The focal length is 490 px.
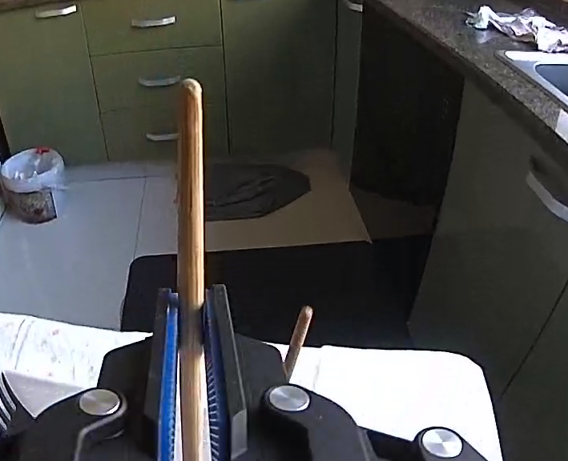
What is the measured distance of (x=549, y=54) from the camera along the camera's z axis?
82.3 cm

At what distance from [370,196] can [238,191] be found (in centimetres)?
54.2

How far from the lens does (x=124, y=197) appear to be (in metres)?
1.787

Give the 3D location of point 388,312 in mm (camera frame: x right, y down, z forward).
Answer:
(299, 230, 1359)

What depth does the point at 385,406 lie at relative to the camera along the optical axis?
378 mm

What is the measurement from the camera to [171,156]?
184.6 centimetres

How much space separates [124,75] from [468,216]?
49.40 inches

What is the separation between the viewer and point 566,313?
59.4 cm

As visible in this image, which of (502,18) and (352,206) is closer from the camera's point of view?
(502,18)

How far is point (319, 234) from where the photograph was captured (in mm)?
1640

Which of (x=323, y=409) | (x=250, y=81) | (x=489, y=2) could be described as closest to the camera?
(x=323, y=409)

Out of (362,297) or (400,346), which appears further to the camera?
(362,297)

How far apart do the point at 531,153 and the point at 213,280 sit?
1028mm

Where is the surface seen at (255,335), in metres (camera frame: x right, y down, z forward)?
(-0.069, 0.280, 1.295)

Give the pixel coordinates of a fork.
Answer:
(2, 407)

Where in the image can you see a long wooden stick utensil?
(188, 219)

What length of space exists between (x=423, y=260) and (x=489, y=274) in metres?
0.316

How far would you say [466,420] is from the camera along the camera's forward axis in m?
0.366

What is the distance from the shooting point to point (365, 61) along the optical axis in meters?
1.364
